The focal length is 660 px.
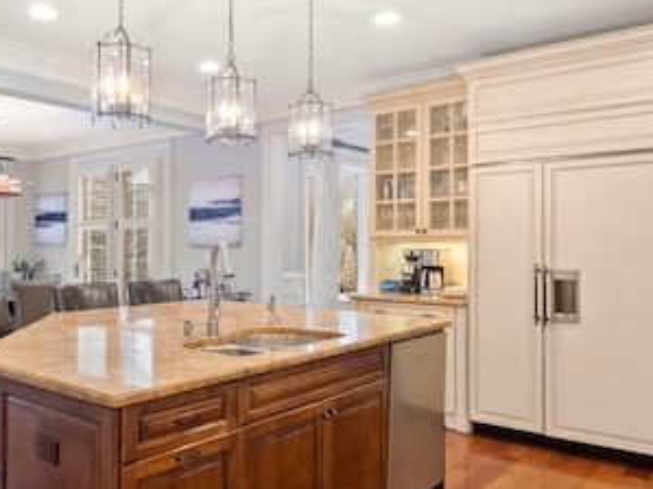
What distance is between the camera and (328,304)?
7.14 m

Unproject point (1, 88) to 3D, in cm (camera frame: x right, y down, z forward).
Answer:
(-234, -112, 439)

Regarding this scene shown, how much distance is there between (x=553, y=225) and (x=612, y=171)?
0.45 m

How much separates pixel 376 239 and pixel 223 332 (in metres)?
2.70

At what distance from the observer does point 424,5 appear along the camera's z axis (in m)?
3.91

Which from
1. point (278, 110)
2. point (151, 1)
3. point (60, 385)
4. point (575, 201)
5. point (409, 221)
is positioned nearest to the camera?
point (60, 385)

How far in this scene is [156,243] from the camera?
24.3ft

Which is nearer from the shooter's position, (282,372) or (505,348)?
(282,372)

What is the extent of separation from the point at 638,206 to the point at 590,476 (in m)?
1.53

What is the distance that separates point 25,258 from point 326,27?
6.60 m

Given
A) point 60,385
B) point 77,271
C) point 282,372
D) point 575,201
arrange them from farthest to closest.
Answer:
point 77,271 → point 575,201 → point 282,372 → point 60,385

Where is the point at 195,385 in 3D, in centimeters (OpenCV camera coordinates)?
(-38, 40, 190)

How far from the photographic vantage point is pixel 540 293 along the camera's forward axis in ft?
14.4

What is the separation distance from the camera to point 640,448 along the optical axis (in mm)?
4169

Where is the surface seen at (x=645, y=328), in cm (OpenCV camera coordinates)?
(174, 45, 411)

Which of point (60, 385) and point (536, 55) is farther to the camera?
point (536, 55)

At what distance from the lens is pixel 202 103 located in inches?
239

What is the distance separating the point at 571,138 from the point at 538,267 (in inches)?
31.9

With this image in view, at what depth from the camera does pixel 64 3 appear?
356 centimetres

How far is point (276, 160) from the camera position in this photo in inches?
257

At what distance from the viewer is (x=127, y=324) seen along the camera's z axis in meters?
3.02

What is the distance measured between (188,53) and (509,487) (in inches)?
134

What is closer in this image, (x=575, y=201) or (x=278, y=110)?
(x=575, y=201)
